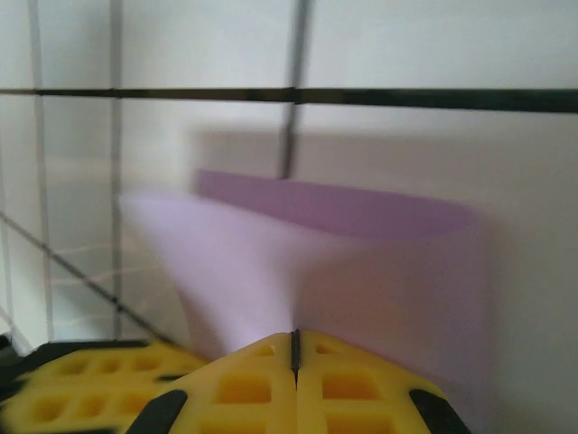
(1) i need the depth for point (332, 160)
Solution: 90 mm, roughly.
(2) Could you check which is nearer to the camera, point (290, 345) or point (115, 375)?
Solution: Point (290, 345), it seems.
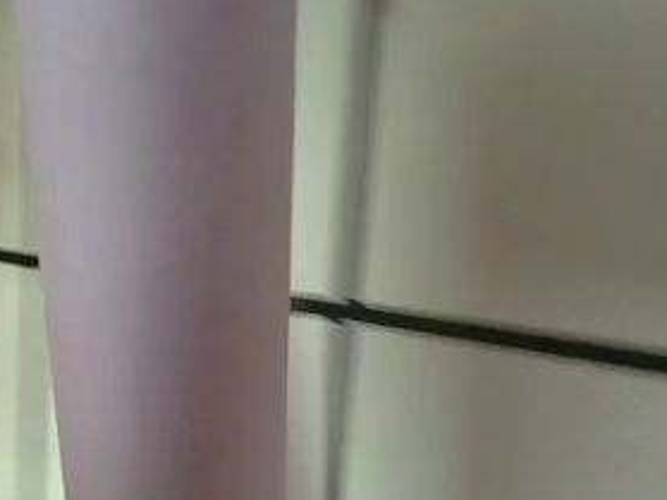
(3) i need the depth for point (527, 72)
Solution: 166 mm, roughly.
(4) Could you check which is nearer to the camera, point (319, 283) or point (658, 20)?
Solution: Point (658, 20), it seems.
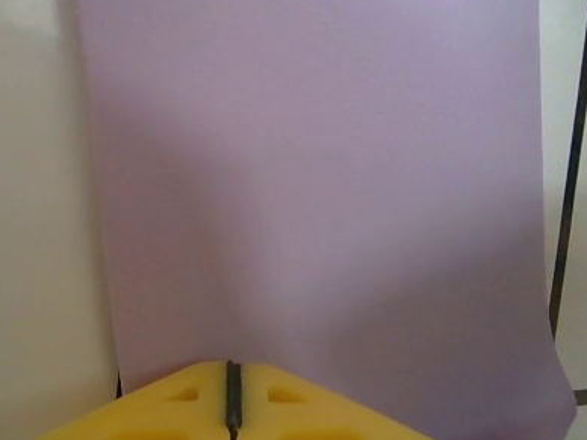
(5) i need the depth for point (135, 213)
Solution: 87 mm, roughly.
